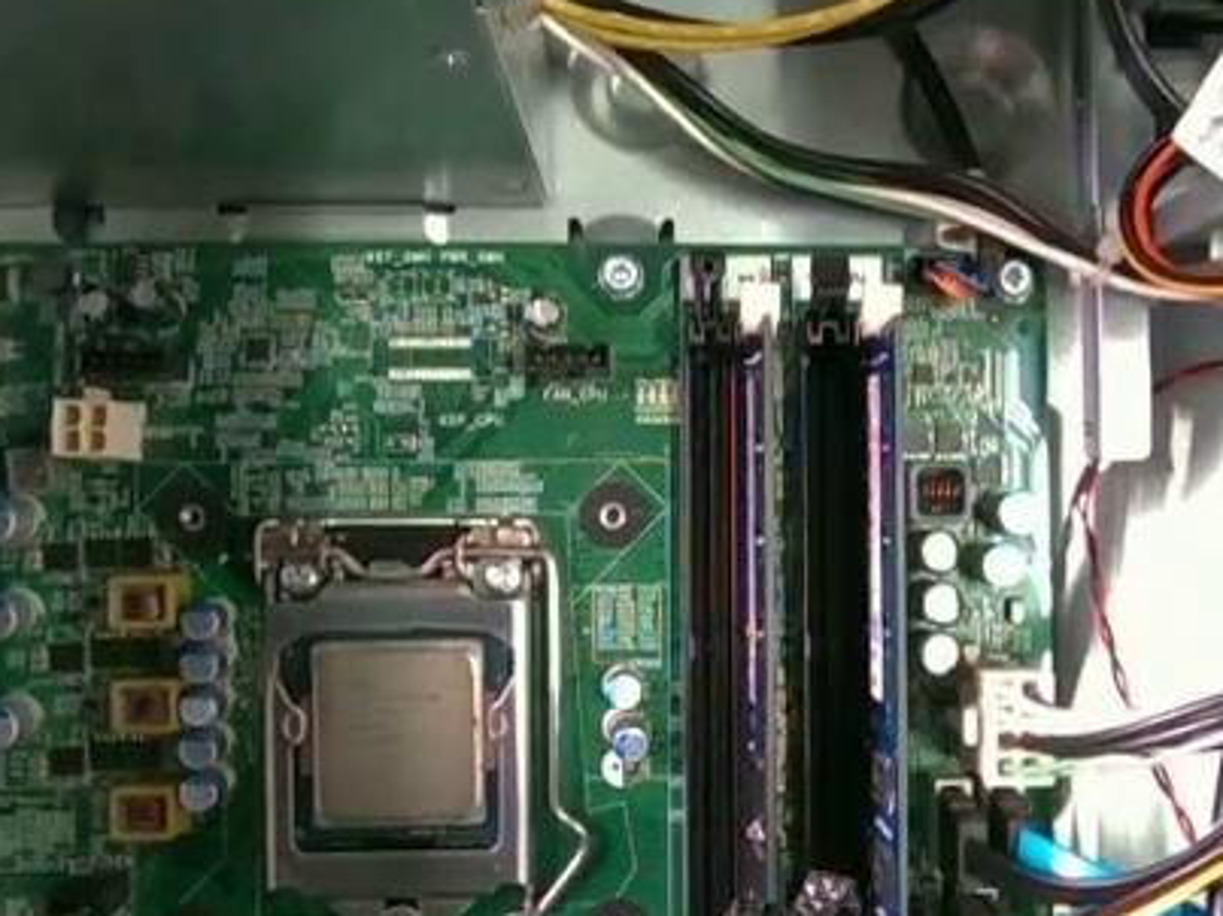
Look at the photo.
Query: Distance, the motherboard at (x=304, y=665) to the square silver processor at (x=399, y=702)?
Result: Taking depth into account, the motherboard at (x=304, y=665) and the square silver processor at (x=399, y=702) are 0.7 inches apart.
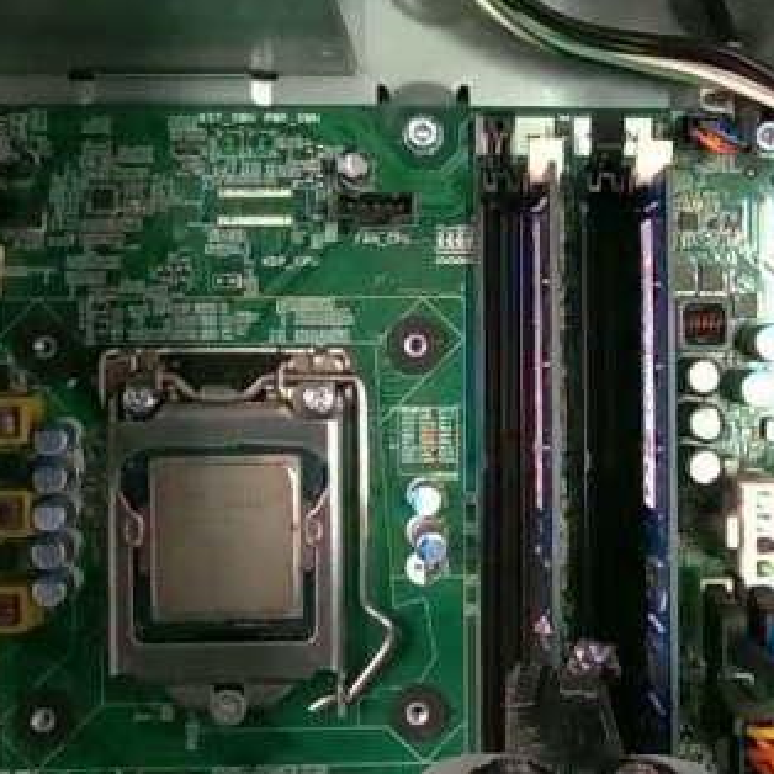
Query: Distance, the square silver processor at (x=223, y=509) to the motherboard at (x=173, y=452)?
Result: Taking depth into account, the square silver processor at (x=223, y=509) and the motherboard at (x=173, y=452) are 0.6 inches apart.
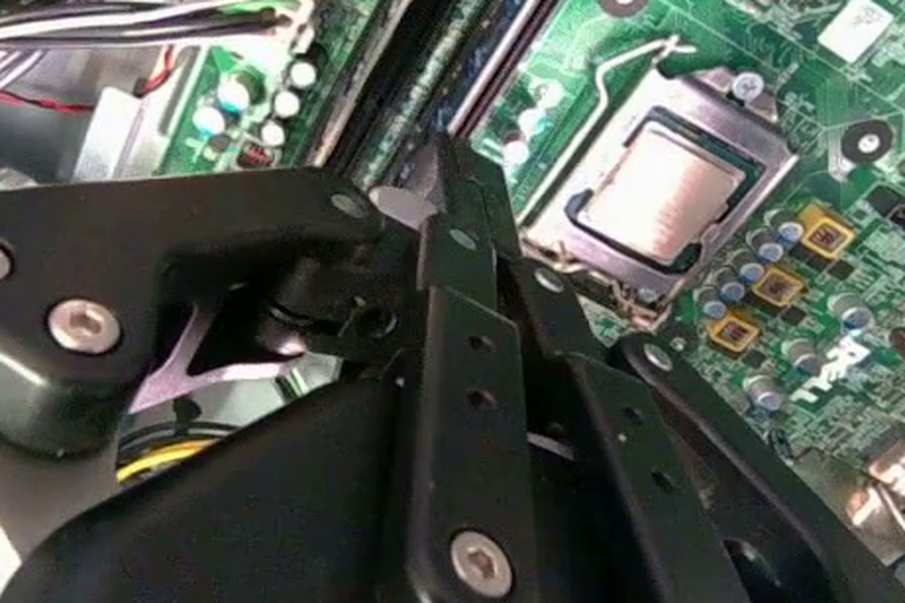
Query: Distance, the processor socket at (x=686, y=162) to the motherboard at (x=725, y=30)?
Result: Taking depth into account, the processor socket at (x=686, y=162) and the motherboard at (x=725, y=30) are 1.3 inches apart.
